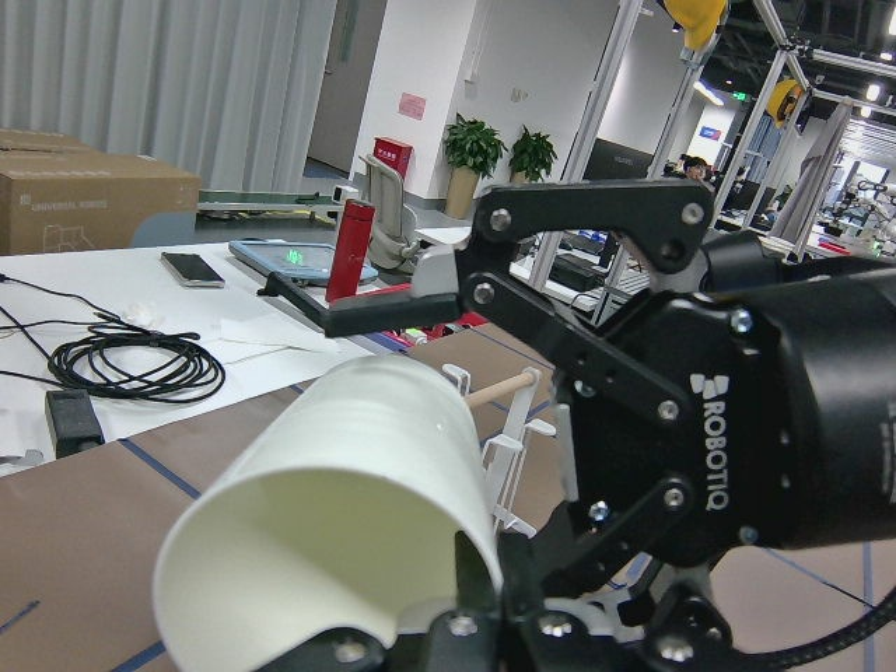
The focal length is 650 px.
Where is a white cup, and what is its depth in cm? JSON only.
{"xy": [325, 531], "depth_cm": 17.8}
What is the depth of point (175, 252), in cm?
138.5
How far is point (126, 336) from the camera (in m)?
0.986
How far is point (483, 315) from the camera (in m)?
0.172
